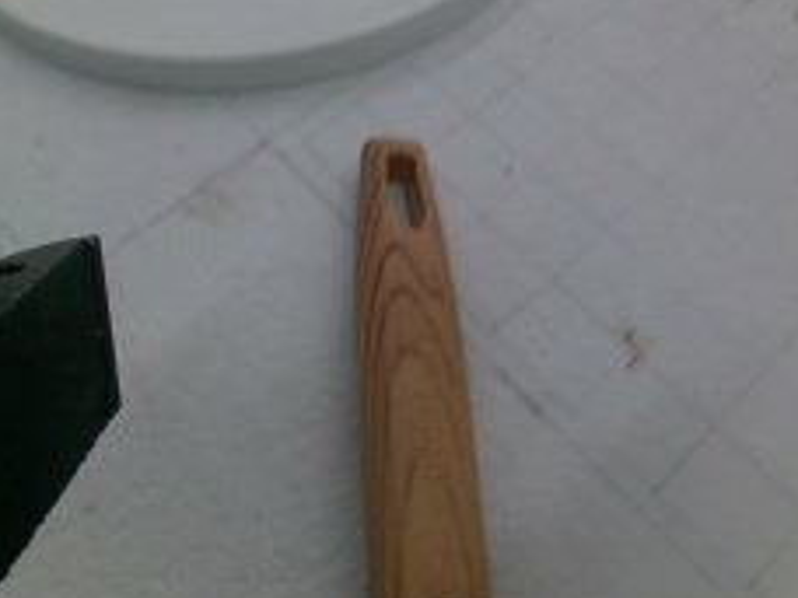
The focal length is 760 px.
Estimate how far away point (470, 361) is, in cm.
17.0
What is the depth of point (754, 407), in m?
0.164
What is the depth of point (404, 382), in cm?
15.0
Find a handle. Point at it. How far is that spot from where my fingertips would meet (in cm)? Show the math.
Where the fingertips would meet: pixel (464, 277), depth ≈ 11.4 cm
Handle: pixel (418, 403), depth ≈ 14.7 cm
Ahead = object depth - fingertip depth = 14.7 - 11.4 = 3.3 cm
Right of the fingertips ≈ -0.6 cm
Down from the fingertips ≈ 2.7 cm
Distance = sqrt(ahead^2 + right^2 + down^2) = sqrt(3.3^2 + (-0.6)^2 + 2.7^2) = 4.3 cm
